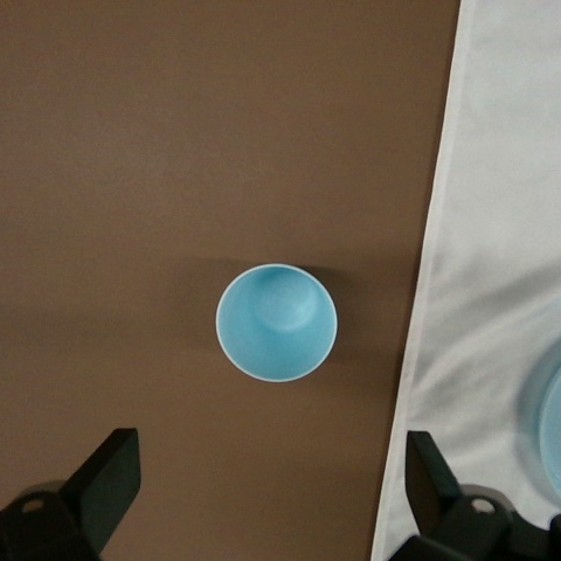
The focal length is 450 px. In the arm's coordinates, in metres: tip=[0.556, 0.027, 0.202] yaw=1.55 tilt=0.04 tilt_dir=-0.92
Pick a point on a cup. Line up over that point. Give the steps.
Cup: pixel (277, 320)
Where the gripper would land: (296, 336)
Offset right in the image ≈ -0.016 m
Offset up in the image ≈ 0.011 m
Image right, in the arm's axes = (cos(yaw), sin(yaw)) = (cos(1.55), sin(1.55)) = (0.021, 1.000)
Image up, in the arm's axes = (-sin(yaw), cos(yaw)) = (-1.000, 0.021)
Move = offset right × image right + offset up × image up = -0.016 × (0.021, 1.000) + 0.011 × (-1.000, 0.021) = (-0.011, -0.016) m
Target = tip + move = (0.556, 0.027) + (-0.011, -0.016) = (0.545, 0.011) m
Length of the move = √((-0.011)² + (-0.016)²) = 0.019 m
Lined up already (within 0.02 m)? 0.019 < 0.02, so yes
